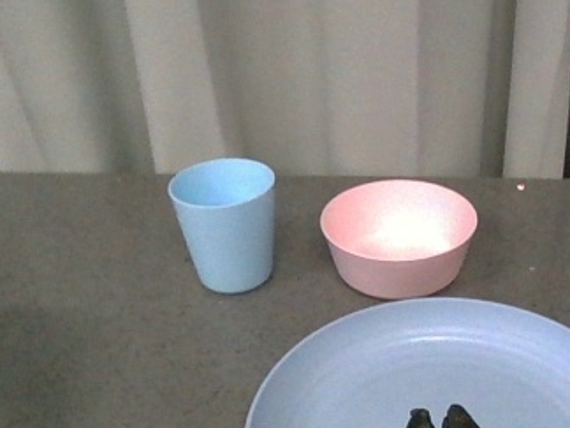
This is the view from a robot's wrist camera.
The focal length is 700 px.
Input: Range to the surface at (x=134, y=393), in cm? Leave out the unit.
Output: 45.8
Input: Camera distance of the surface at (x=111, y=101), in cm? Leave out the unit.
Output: 75.2
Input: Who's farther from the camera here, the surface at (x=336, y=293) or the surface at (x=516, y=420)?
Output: surface at (x=336, y=293)
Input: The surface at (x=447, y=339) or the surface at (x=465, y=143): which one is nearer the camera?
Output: surface at (x=447, y=339)
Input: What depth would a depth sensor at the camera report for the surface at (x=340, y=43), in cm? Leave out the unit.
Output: 64.2
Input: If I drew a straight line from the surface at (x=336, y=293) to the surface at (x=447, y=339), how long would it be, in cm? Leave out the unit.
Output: 11.0
